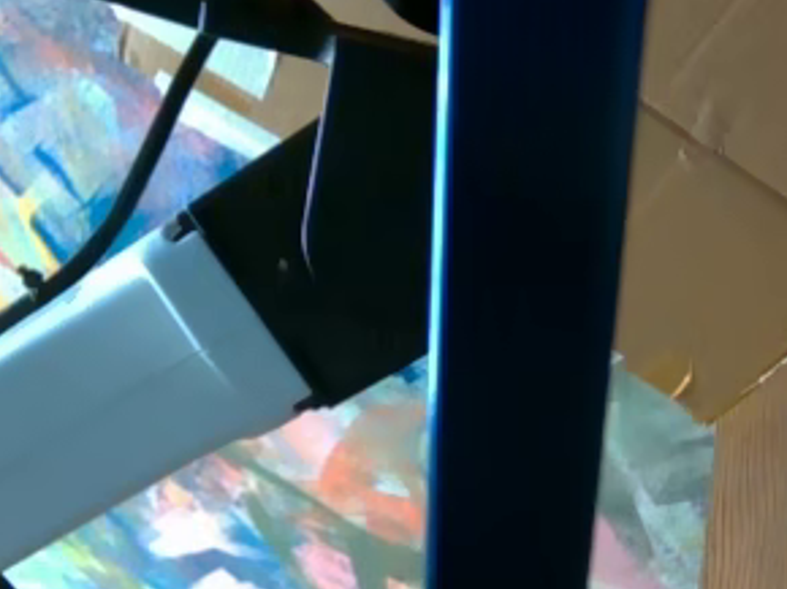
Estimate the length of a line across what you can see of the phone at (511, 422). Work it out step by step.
True span ≈ 1.1 cm
Edges: (433, 417), (603, 430)
Apparent span = √((603 − 433)² + (430 − 417)²) = 170 px
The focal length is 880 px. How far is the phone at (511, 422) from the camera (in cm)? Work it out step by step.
Depth = focal length × true span ÷ apparent span = 880 × 1.1 ÷ 170 = 5.7 cm
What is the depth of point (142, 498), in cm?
123.1
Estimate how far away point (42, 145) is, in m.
0.84
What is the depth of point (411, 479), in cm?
102.7
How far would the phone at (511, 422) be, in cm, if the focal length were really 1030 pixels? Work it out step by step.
Depth = focal length × true span ÷ apparent span = 1030 × 1.1 ÷ 170 = 6.7 cm
